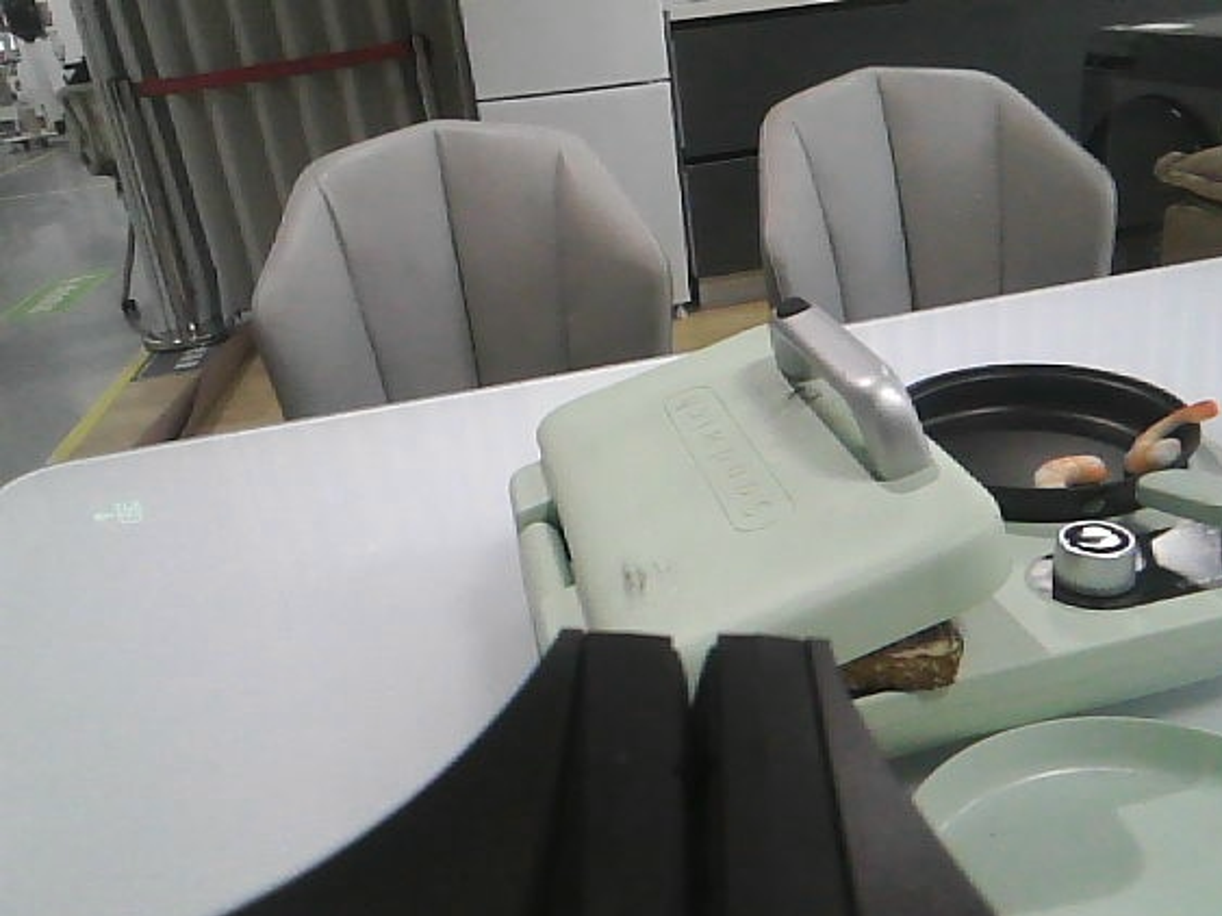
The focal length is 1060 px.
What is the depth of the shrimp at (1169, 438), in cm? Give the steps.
Real size ≈ 5.8 cm
Endpoints: (1126, 471), (1217, 403)
Size in pixels = sqrt((1217 - 1126)^2 + (471 - 403)^2) = 114 px
Distance from the camera = focal length * real size / size in pixels = 1060 * 5.8 / 114 = 53.9 cm
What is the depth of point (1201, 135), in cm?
200.2
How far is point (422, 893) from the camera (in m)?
0.071
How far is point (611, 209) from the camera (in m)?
1.283
